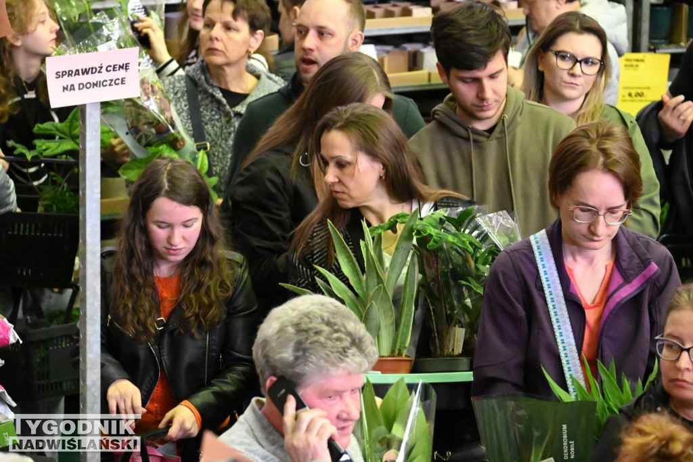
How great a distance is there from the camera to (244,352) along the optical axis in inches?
228

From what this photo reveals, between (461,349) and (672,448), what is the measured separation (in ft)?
6.47

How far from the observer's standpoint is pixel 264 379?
379 cm

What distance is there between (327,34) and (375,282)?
255 centimetres

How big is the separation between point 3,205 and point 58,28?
42.6 inches

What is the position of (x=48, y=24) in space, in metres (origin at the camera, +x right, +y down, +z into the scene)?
(-1.13, -0.79, 7.42)

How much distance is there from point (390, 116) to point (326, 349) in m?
2.25

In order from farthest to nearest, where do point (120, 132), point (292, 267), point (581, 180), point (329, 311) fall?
point (120, 132) > point (292, 267) > point (581, 180) > point (329, 311)

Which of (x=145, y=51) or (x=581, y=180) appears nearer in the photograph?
(x=581, y=180)

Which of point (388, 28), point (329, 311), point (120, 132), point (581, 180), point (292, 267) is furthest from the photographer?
point (388, 28)

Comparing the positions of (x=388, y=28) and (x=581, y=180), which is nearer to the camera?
(x=581, y=180)

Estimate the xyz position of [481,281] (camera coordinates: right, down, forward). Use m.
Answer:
(0.36, 0.13, 5.19)

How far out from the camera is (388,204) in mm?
5680

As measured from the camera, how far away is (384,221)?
5633mm

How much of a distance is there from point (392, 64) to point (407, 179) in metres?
5.21

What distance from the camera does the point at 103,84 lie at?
14.8 feet

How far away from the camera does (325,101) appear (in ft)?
20.6

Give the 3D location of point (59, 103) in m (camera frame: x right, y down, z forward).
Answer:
(-0.65, -0.29, 4.41)

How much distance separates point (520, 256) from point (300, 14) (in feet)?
9.57

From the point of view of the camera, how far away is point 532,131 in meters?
6.39

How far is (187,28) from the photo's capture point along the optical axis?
32.1ft

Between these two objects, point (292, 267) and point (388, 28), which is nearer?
point (292, 267)

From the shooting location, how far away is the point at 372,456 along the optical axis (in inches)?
162
